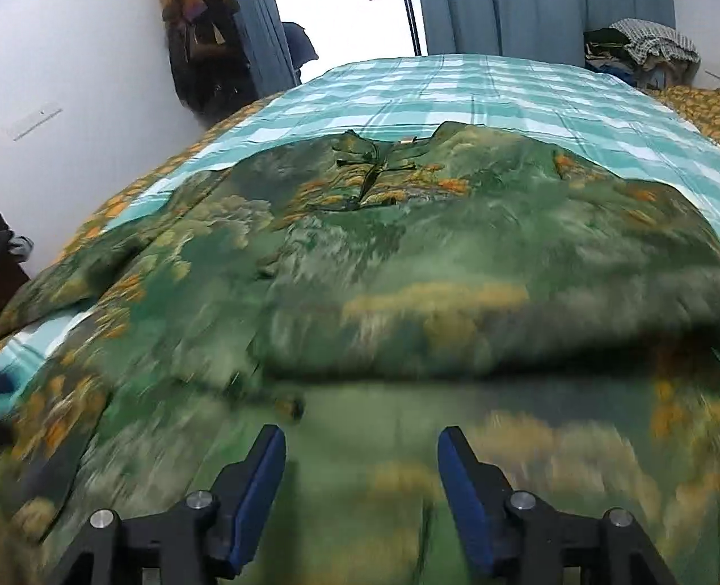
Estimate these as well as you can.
<question>What distance is the point at (559,123) from the camera at (cm)? Digits only.</question>
<answer>51.5</answer>
<question>i need the depth for the point at (331,95)
In cm, please. Digits only.</question>
<answer>87.6</answer>
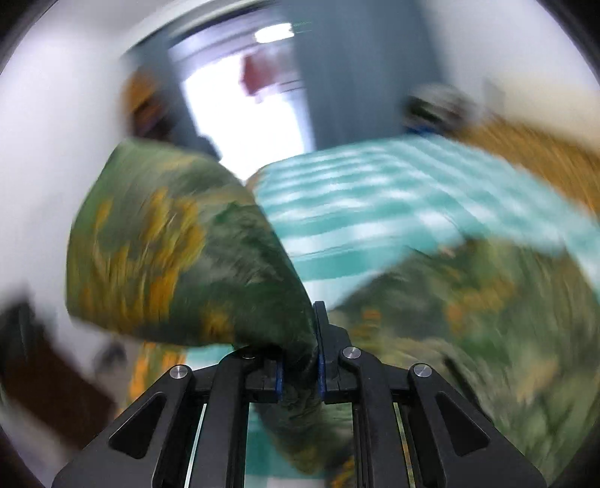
<question>What distance is the point at (234,271) from the camera at (cm)? Digits only.</question>
<answer>6.8</answer>
<question>i need the depth for the point at (233,259)
In cm, please. Digits only.</question>
<answer>6.9</answer>
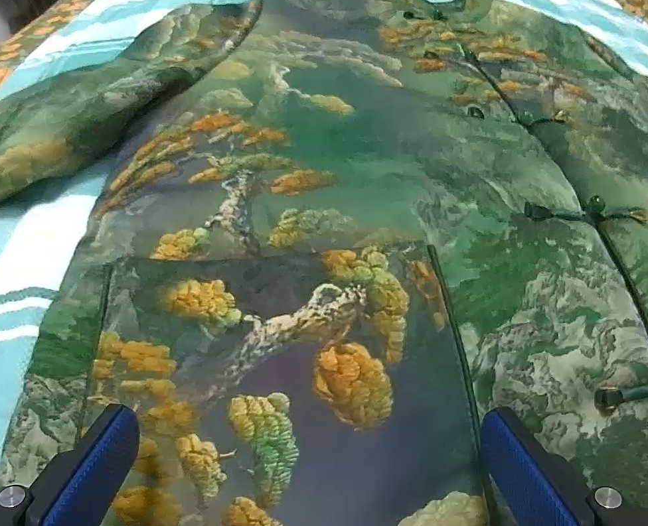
<question>What distance is the point at (51,325) from the camera at (cm)? Digits only.</question>
<answer>15.0</answer>
<question>i need the depth for the point at (506,251)
In cm, please. Digits only.</question>
<answer>17.0</answer>
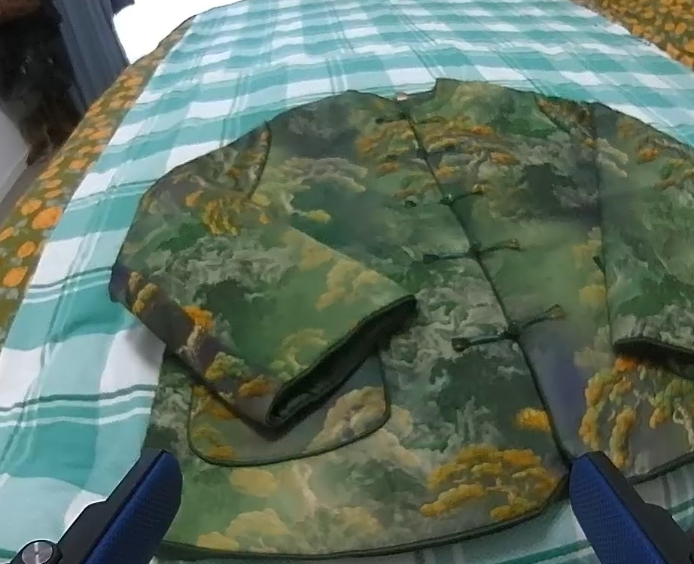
<question>What distance is the point at (552,490) from the camera at (cm)? Digits only.</question>
<answer>22.2</answer>
<question>i need the depth for the point at (379,47)
In cm, please. Digits only.</question>
<answer>91.0</answer>
